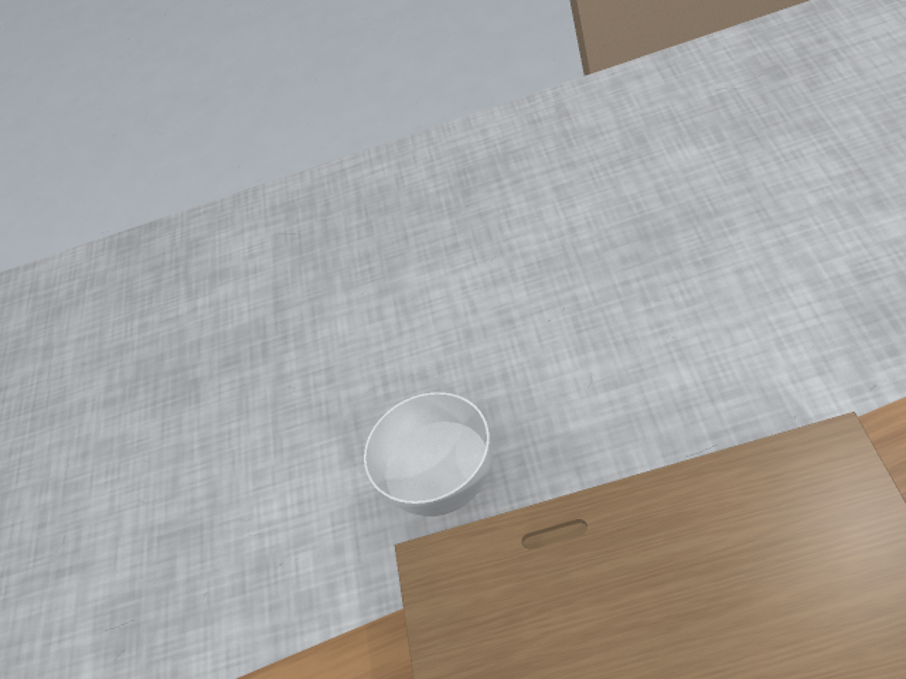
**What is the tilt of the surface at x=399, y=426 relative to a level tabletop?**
~76 degrees

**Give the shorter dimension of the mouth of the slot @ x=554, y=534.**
~7 millimeters

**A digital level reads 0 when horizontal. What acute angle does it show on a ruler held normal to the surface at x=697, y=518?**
~90 degrees

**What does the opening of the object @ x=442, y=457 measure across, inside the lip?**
~59 millimeters

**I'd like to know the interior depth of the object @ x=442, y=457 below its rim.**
~19 millimeters

